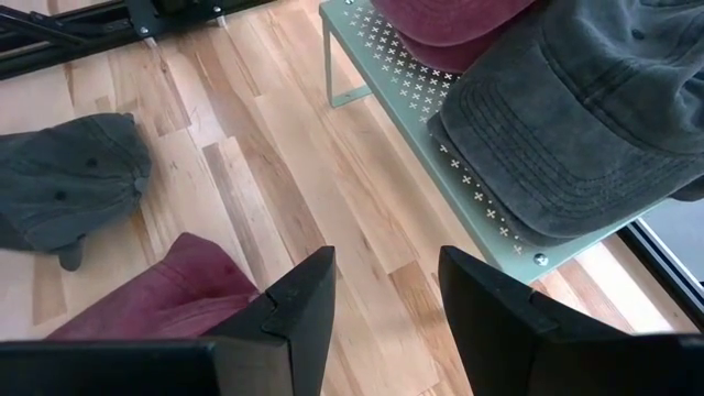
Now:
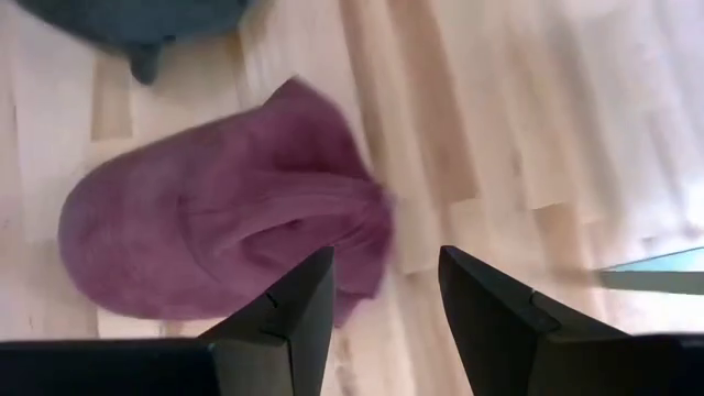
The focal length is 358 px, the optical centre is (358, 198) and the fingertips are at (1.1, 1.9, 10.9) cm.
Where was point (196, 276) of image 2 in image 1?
out of view
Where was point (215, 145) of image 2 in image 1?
[122, 301]
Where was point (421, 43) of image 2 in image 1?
[276, 181]
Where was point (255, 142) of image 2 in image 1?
[153, 289]
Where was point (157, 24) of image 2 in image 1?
[72, 230]
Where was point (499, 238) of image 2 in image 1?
[365, 304]
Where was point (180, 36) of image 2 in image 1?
[92, 231]
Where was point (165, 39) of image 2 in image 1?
[79, 238]
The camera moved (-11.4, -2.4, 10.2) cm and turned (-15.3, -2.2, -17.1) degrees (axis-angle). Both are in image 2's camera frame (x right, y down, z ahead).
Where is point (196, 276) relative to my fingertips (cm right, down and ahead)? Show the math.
Match in image 1: out of view, so can't triangulate
Depth ≈ 23.1 cm
Right of the camera ≈ -10.6 cm
Down from the camera ≈ 5.1 cm
Offset = (right, down, depth) - fingertips = (-10.6, 5.1, 23.1) - (1.1, 1.9, 10.9) = (-11.7, 3.2, 12.2) cm
Between the fingers? no
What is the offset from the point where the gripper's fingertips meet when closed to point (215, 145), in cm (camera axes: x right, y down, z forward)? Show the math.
Match in image 1: (122, 301)
Lens distortion: small
Corrected for the turn = (122, 301) rotated by (15.3, 2.2, 17.1) degrees = (139, 135)
Disparity in x = 139 - 215 = -76 px
Pixels from centre = 139 - 358 = -219 px
Depth = (focal length × move right - pixels from centre × move ahead) / disparity = (358 × (-11.4) - (-219) × 10.2) / (-76) = (-4081.2 - (-2233.8)) / (-76) = -1847.4 / (-76) = 24.3 cm
Right of the camera ≈ -9.9 cm
Down from the camera ≈ -3.6 cm
Offset = (right, down, depth) - fingertips = (-9.9, -3.6, 24.3) - (1.1, 1.9, 10.9) = (-11.0, -5.5, 13.4) cm
Between the fingers? no
